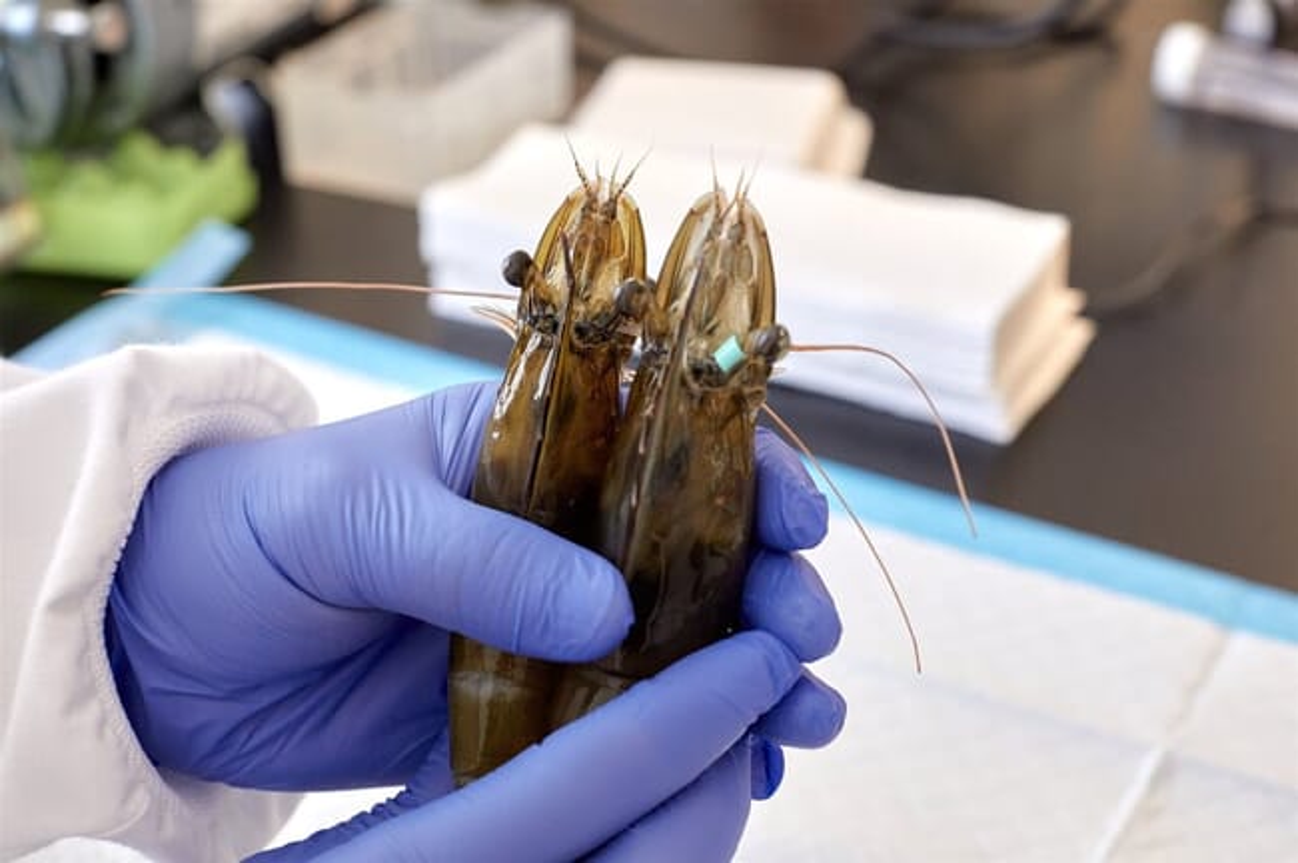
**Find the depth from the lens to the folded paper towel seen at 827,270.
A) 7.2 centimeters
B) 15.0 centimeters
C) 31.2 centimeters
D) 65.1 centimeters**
D)

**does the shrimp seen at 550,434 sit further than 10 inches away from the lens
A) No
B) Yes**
B)

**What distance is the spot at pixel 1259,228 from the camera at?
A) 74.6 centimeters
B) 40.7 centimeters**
A)

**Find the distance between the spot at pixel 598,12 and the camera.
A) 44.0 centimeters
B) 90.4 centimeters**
B)

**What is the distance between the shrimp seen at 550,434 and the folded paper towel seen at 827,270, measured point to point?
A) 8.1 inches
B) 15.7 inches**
A)

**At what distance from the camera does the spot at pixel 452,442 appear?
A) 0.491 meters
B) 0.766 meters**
A)

